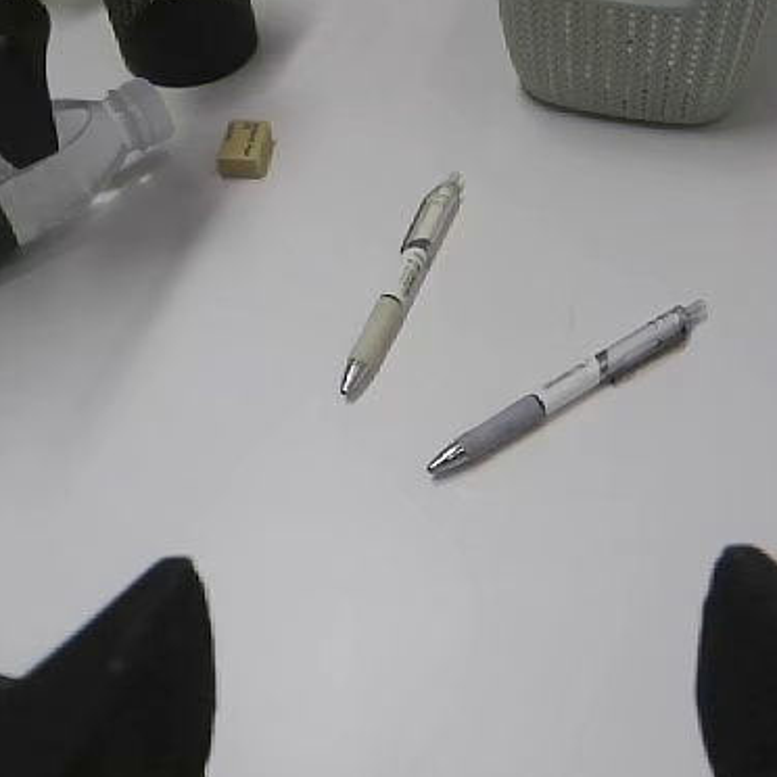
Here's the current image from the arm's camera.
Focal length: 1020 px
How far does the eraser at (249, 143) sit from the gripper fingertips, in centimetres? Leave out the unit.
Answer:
43.7
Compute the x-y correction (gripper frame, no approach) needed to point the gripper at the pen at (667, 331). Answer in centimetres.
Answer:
right: 9.3, down: 7.2
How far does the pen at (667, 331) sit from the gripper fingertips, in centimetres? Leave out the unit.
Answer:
32.6
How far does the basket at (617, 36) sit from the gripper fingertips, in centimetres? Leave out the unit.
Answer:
42.0
